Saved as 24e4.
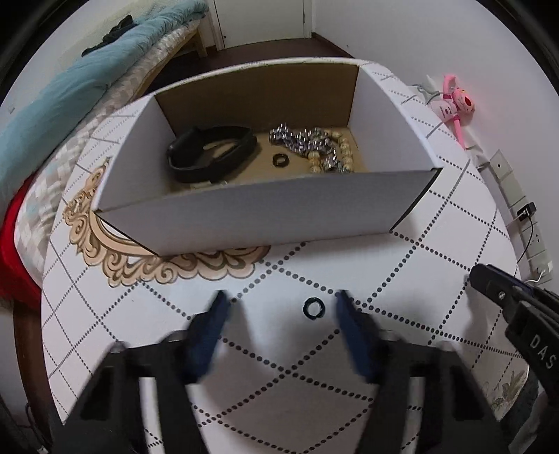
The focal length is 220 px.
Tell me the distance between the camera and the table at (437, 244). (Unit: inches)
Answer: About 5 inches.
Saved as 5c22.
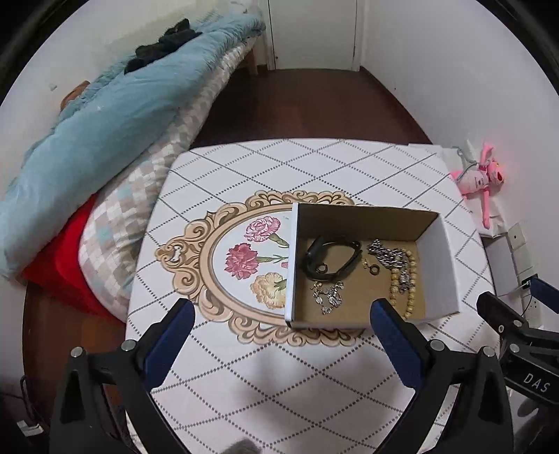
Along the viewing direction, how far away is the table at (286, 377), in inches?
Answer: About 8 inches.
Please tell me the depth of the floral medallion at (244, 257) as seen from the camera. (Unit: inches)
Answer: About 11 inches.
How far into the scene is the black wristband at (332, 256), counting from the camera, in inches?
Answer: About 10 inches.
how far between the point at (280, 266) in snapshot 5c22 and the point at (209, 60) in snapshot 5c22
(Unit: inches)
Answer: About 30 inches.
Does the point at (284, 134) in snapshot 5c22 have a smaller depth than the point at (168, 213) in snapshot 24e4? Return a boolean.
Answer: False
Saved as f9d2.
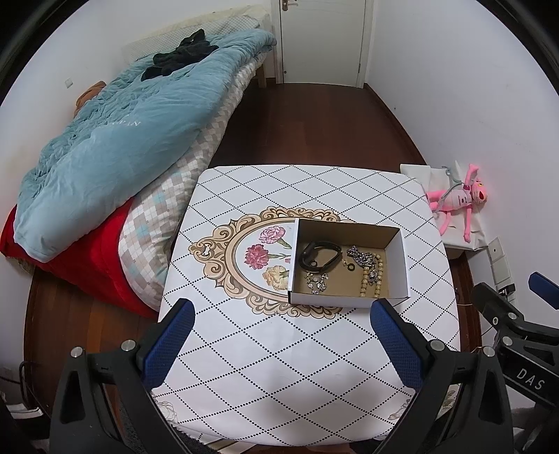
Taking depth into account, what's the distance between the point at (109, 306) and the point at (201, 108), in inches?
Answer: About 37 inches.
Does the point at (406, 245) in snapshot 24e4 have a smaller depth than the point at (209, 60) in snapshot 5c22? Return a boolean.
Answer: True
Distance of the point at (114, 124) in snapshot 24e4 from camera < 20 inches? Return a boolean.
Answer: True
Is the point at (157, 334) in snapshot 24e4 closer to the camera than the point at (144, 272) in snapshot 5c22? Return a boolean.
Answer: True
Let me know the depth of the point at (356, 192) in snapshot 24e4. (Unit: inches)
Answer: About 4 inches.
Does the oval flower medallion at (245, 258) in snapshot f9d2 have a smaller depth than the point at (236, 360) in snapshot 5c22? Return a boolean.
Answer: False
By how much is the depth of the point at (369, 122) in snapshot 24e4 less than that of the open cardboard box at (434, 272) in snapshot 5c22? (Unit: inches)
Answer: 3 inches.
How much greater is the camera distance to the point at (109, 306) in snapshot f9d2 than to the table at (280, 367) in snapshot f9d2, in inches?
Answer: About 18 inches.
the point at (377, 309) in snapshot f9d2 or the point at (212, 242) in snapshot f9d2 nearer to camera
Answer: The point at (377, 309) in snapshot f9d2.
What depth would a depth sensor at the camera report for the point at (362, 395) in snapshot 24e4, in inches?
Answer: About 4 inches.
